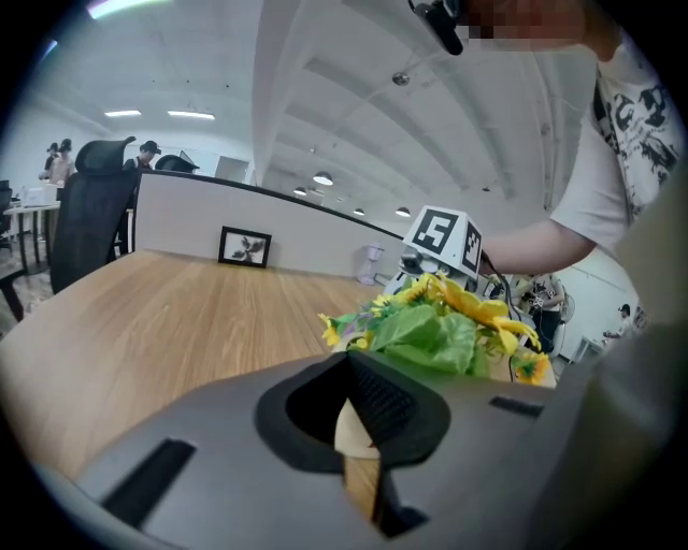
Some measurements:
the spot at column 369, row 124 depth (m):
2.74
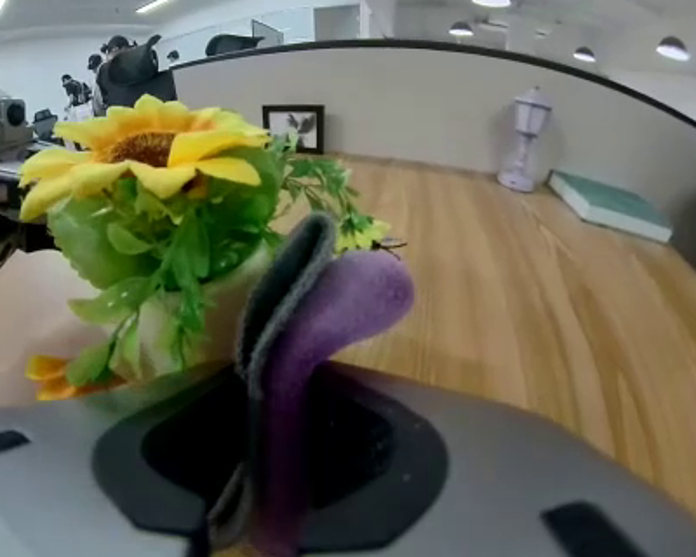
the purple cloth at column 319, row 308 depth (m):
0.09
